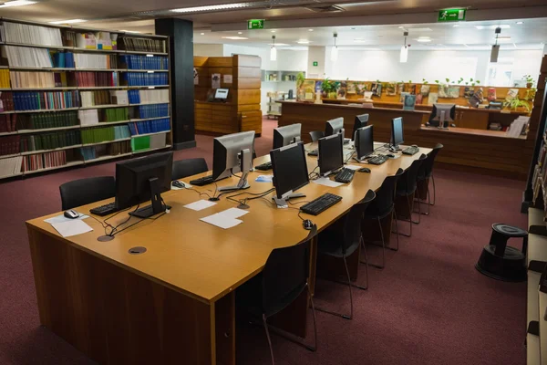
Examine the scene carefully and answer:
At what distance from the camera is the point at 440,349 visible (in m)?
2.67

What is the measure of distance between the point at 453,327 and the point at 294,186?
1.58 metres

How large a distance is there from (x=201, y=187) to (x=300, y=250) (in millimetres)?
1617

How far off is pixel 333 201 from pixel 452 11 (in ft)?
18.0

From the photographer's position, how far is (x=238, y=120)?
10.3 m

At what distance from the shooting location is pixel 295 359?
2.53m

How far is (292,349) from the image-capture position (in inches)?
103

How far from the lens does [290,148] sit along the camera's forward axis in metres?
3.23

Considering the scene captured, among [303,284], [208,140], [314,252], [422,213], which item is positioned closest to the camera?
[303,284]

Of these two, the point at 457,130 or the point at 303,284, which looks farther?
the point at 457,130

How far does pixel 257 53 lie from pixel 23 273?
44.9ft

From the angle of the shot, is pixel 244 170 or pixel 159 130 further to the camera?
pixel 159 130

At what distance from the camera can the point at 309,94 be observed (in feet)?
37.8

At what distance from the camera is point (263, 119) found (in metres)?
15.1

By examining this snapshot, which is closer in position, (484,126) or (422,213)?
(422,213)

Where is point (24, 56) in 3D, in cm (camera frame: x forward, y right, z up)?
(580, -363, 184)

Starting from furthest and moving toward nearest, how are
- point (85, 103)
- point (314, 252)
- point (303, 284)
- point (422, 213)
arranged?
point (85, 103) → point (422, 213) → point (314, 252) → point (303, 284)

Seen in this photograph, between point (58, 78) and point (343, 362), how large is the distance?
618 cm

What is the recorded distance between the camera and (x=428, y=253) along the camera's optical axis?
163 inches

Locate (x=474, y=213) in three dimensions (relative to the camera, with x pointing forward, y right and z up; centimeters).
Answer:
(538, 271, -42)

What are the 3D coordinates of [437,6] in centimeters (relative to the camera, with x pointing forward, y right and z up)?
(689, 283, 304)

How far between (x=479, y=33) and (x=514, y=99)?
1.71 meters

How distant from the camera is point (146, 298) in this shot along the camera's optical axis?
2064mm
